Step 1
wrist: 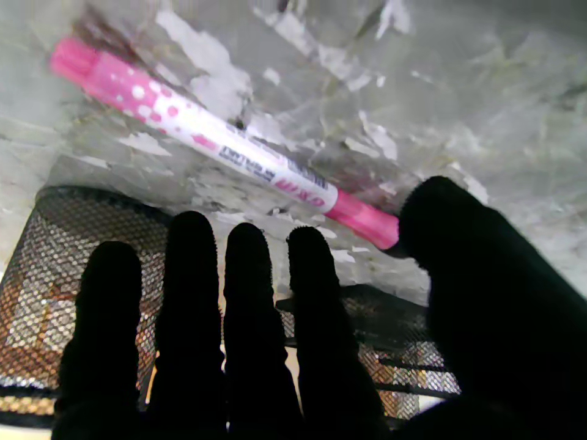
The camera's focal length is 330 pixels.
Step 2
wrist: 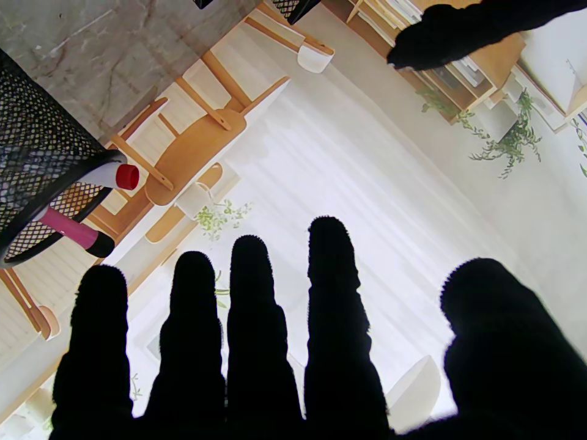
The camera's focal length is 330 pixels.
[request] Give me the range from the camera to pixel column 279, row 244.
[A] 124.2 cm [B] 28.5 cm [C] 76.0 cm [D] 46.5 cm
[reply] D
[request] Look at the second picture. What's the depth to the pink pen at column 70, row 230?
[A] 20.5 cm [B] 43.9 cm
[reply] A
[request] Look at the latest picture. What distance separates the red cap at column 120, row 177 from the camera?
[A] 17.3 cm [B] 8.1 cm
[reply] A
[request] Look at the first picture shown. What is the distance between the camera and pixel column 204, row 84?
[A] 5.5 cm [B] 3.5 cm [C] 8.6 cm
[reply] C
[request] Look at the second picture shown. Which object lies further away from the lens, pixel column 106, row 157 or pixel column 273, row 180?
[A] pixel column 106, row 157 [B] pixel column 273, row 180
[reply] B
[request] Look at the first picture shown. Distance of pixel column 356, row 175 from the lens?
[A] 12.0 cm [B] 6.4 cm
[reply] A
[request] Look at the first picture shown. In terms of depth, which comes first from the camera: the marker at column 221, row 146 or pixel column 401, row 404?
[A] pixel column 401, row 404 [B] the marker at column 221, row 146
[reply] B
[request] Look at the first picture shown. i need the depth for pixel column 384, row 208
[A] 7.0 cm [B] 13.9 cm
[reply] B
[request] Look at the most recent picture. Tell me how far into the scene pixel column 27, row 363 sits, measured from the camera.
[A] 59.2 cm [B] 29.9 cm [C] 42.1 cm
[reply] C
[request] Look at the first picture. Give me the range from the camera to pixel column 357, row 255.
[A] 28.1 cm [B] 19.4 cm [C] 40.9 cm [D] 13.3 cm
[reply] B
